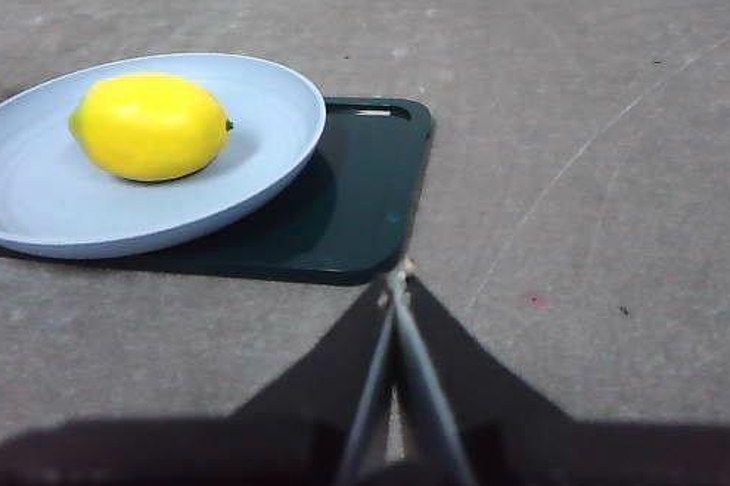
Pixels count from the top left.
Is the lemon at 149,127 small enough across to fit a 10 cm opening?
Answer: Yes.
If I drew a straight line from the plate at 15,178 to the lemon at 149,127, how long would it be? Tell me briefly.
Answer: It's about 9.0 cm.
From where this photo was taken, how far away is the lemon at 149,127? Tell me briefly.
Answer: 33.1 cm or so.
